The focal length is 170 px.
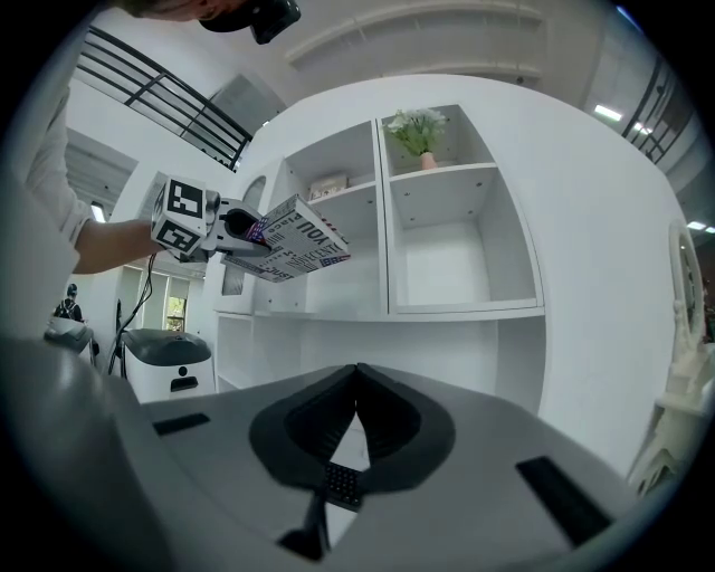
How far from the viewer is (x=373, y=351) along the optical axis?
53.0cm

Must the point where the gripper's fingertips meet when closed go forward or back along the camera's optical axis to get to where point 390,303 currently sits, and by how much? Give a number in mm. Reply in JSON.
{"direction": "forward", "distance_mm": 202}

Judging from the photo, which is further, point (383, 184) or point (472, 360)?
point (472, 360)

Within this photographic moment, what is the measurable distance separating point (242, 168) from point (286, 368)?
196.8 cm

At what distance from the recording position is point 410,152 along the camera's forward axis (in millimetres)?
422

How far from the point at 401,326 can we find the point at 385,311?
0.772ft

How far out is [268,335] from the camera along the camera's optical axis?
0.489 m

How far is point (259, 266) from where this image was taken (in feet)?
1.130

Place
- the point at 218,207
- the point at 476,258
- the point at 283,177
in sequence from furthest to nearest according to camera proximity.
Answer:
the point at 283,177, the point at 476,258, the point at 218,207

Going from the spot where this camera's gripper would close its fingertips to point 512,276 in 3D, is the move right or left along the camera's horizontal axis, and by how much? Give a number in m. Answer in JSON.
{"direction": "right", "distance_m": 0.342}

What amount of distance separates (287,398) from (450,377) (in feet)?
1.732

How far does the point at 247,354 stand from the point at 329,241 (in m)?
0.693

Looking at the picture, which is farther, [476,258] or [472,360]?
[476,258]

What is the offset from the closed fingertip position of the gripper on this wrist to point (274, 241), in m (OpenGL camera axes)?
(-0.141, 0.126, -0.170)

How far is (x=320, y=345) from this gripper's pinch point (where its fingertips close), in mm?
553

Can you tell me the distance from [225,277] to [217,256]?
839 millimetres

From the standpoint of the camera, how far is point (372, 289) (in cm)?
57.0

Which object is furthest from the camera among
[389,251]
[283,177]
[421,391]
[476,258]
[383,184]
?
[283,177]

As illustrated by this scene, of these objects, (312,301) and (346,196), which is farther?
(312,301)

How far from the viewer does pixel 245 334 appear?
0.653m

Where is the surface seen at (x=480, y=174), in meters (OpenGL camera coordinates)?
(0.280, 0.247, -0.293)

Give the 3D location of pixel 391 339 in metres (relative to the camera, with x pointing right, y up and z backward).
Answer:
(0.108, -0.179, -0.517)

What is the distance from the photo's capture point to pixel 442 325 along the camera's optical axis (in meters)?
0.466

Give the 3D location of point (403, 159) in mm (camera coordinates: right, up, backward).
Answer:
(182, 491, -566)

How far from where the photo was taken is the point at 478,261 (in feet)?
1.492

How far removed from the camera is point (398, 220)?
422mm

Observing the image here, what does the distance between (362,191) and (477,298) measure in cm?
44.6
